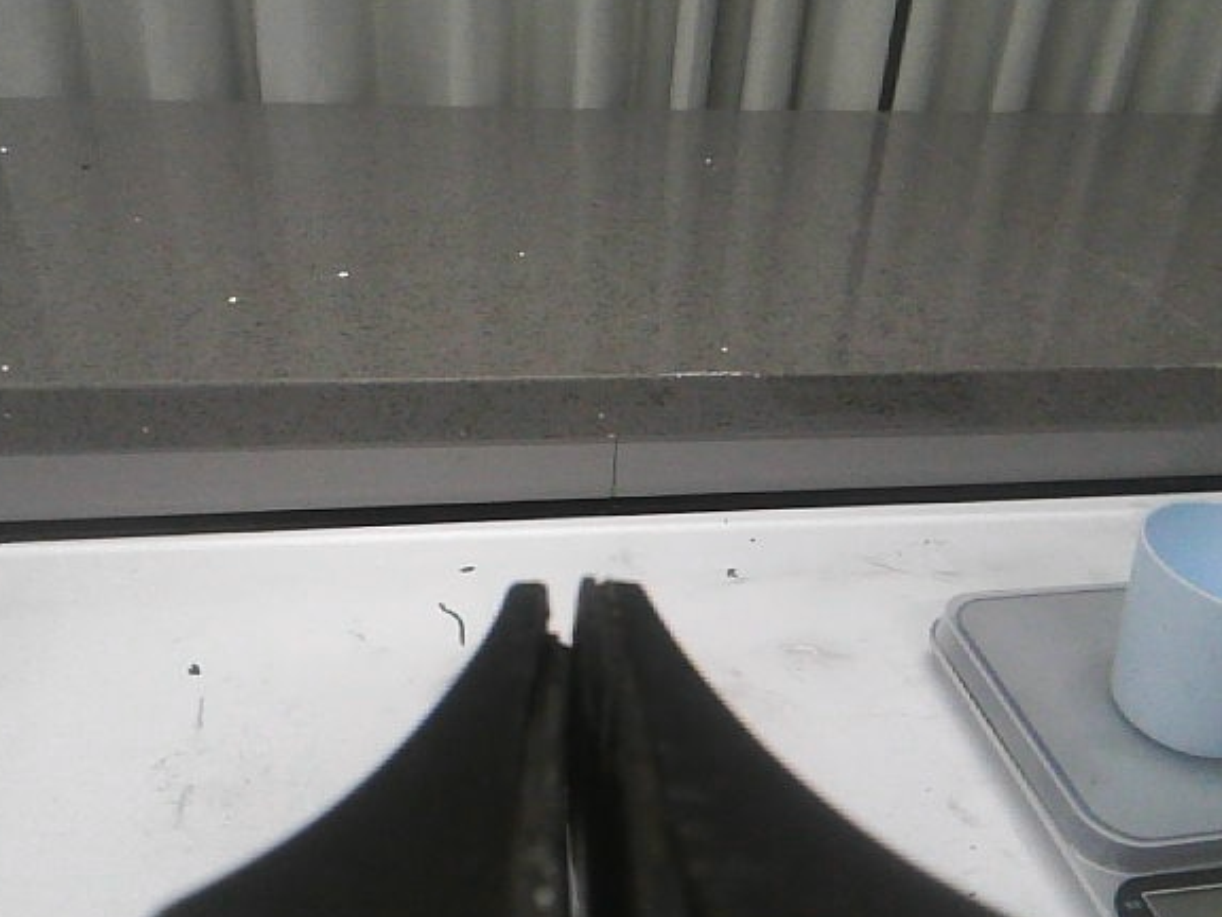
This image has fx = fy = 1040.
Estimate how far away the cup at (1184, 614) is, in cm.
41.9
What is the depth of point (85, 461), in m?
0.568
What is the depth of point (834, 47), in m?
1.163
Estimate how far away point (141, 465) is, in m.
0.573
